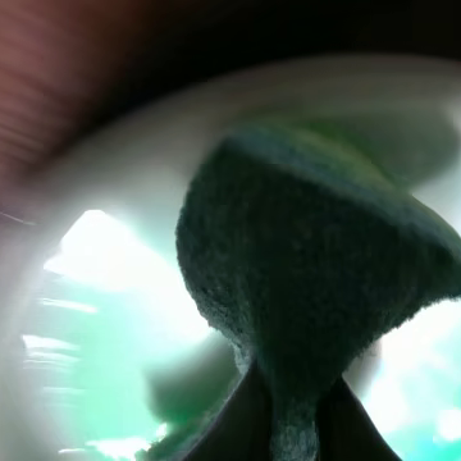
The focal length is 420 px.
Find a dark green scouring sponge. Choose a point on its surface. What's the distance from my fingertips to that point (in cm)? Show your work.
Where the fingertips would meet: at (288, 378), depth ~ 9.5 cm
Dark green scouring sponge: at (319, 255), depth ~ 8.3 cm
Ahead = object depth - fingertip depth = 8.3 - 9.5 = -1.2 cm
Right of the fingertips ~ 0.6 cm
Down from the fingertips ~ -2.9 cm
Distance = sqrt(ahead**2 + right**2 + down**2) = sqrt((-1.2)**2 + 0.6**2 + (-2.9)**2) = 3.2 cm
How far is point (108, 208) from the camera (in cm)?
9.8
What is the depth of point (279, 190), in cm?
8.6
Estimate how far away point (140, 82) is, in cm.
8.7
